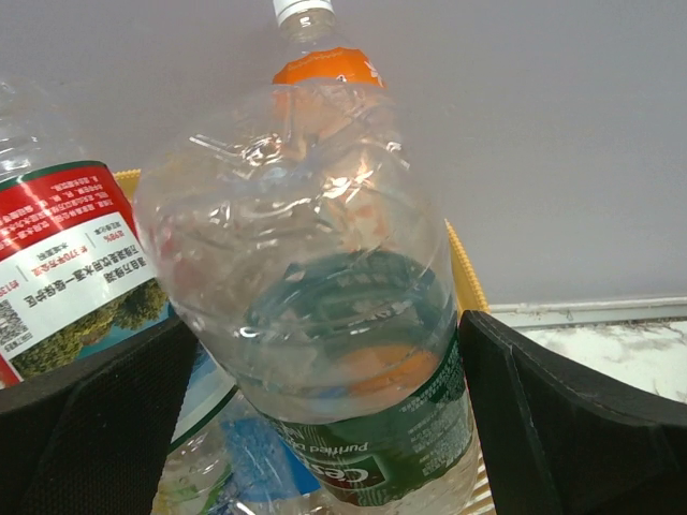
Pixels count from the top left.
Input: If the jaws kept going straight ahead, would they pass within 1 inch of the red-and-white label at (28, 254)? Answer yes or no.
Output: No
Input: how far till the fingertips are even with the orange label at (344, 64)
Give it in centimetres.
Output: Roughly 13.1 centimetres
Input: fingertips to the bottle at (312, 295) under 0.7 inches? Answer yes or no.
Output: No
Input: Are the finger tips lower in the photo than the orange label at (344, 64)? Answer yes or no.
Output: Yes
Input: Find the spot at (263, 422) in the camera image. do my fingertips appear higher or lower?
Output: Higher
